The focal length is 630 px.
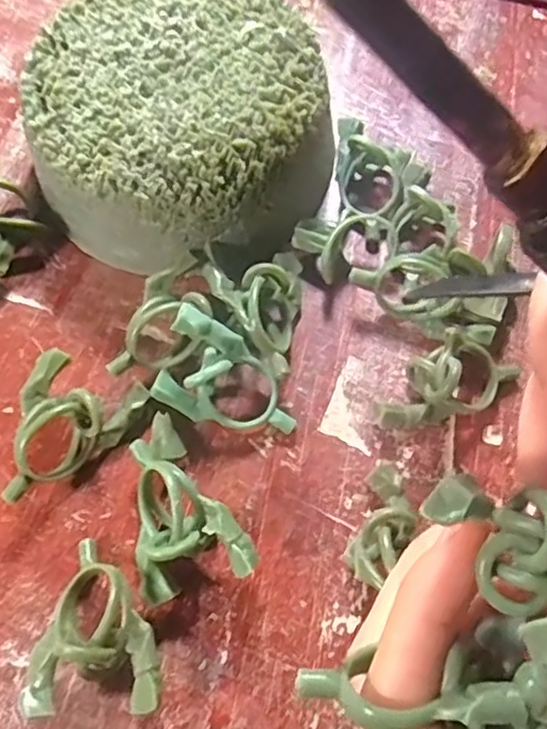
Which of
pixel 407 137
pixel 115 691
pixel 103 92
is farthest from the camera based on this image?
pixel 407 137

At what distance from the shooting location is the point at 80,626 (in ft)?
0.612

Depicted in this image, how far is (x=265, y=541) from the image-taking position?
19.6cm

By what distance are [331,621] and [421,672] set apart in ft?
0.222

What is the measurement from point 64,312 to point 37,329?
0.035 feet

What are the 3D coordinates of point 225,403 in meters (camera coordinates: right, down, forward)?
(-0.016, 0.013, 0.211)

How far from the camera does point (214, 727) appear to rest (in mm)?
178

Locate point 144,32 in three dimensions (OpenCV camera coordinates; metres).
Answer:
(-0.043, -0.111, 0.209)

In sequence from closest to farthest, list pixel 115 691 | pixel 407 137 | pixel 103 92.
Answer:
pixel 115 691, pixel 103 92, pixel 407 137

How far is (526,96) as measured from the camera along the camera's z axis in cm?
25.8

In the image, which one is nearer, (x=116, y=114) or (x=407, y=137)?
(x=116, y=114)

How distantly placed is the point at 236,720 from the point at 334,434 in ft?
0.288

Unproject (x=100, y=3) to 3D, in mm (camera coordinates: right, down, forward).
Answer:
(-60, -125, 216)

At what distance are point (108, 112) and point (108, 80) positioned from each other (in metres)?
0.013

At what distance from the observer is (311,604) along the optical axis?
0.618ft

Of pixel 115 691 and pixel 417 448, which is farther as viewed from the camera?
pixel 417 448

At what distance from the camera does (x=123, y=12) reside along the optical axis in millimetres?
213

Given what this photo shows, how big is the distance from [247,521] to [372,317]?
3.24 inches

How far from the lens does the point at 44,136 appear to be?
203 millimetres

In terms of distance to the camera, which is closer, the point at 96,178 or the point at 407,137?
the point at 96,178

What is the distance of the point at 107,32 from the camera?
21.0 cm

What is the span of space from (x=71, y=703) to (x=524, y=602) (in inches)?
5.15

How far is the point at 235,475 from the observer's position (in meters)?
0.203
